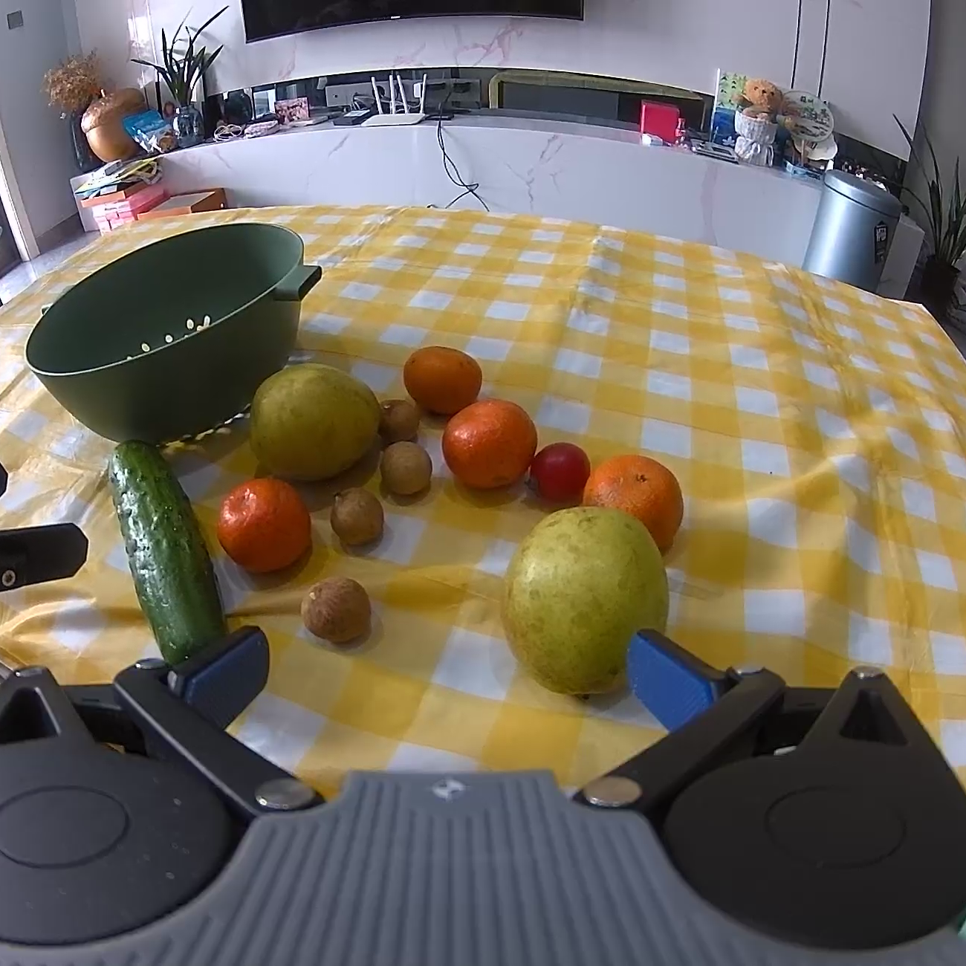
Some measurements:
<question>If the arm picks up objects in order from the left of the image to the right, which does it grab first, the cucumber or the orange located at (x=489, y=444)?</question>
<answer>The cucumber</answer>
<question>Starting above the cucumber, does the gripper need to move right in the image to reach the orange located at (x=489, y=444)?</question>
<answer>Yes</answer>
